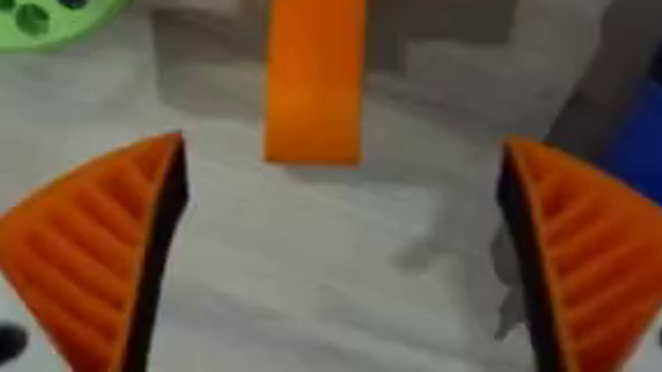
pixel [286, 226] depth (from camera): 29.5 cm
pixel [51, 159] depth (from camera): 28.3 cm
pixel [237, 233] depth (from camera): 29.8 cm
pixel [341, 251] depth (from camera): 30.1 cm
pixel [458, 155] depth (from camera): 27.6 cm
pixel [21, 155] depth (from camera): 28.3 cm
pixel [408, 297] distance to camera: 31.1 cm
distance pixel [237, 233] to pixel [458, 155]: 8.2 cm
